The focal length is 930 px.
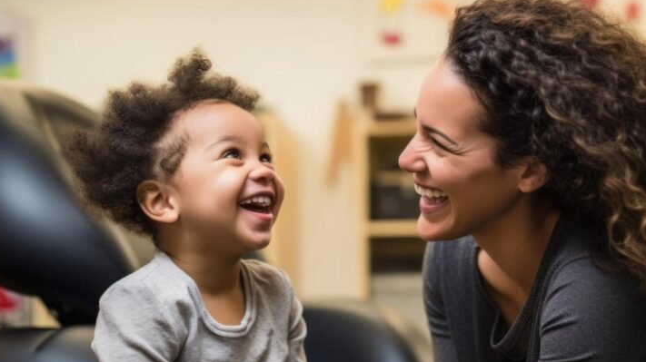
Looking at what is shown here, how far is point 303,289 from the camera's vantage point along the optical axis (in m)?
4.53

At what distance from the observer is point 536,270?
3.97ft

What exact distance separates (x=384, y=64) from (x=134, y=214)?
326cm

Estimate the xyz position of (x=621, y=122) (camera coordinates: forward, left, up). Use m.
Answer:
(1.06, -0.34, 0.07)

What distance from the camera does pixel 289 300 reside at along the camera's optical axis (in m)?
1.29

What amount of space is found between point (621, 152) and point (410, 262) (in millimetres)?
3067

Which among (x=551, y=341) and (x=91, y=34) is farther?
(x=91, y=34)

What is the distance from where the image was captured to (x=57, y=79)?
4.79 meters

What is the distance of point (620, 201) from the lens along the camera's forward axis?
104cm

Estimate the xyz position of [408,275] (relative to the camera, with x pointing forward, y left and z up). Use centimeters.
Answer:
(400, -37, -41)

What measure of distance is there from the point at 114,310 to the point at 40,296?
56 centimetres

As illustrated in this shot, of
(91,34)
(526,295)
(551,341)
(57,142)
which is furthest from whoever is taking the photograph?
(91,34)

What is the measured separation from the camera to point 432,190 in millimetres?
1187

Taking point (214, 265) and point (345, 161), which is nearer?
point (214, 265)

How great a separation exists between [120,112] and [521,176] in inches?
20.8

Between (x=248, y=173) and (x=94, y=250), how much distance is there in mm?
523

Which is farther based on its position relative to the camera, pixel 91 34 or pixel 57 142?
pixel 91 34

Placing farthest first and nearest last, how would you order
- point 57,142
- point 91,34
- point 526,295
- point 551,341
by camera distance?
point 91,34 > point 57,142 > point 526,295 > point 551,341

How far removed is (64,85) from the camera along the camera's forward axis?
478 centimetres

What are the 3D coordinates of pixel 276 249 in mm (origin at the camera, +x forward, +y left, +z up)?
(4076, 202, -299)

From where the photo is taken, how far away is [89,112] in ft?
6.21

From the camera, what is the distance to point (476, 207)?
1.15 m

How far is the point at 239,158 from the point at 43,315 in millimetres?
3401
